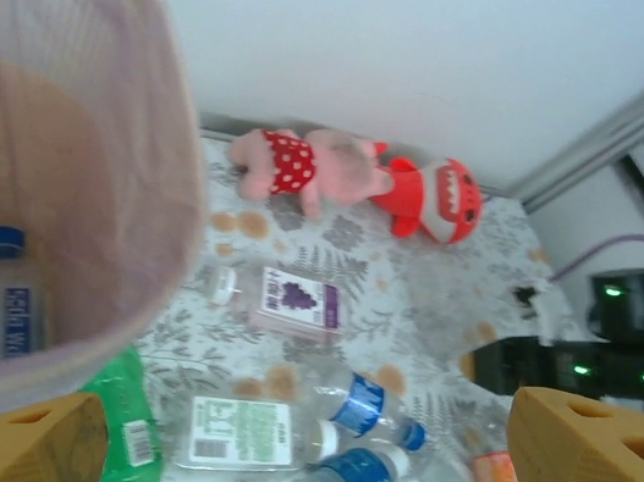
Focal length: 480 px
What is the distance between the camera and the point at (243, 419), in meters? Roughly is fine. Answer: About 0.42 m.
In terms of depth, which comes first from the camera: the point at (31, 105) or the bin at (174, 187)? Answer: Pretty sure it's the bin at (174, 187).
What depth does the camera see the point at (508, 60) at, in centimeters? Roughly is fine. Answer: Its depth is about 69 cm.
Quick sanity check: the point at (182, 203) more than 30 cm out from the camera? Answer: no
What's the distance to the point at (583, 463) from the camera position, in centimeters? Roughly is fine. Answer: It's roughly 7 cm from the lens.
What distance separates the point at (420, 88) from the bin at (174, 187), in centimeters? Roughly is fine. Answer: ~57 cm
